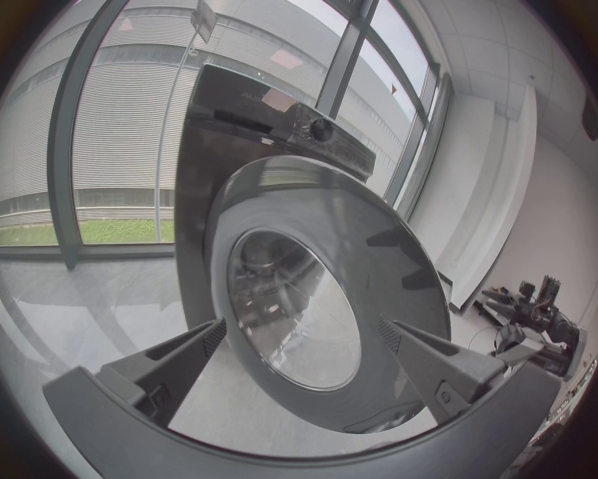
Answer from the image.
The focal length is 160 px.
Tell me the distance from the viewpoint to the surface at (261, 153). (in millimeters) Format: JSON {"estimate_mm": 313}
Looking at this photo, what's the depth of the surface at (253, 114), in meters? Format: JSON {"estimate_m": 0.254}
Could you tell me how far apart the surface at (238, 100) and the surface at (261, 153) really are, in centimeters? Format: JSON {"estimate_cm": 11.5}
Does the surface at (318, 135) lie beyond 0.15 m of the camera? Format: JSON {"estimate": true}
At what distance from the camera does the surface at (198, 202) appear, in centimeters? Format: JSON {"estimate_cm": 29.5}
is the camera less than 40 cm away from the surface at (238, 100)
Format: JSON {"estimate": true}
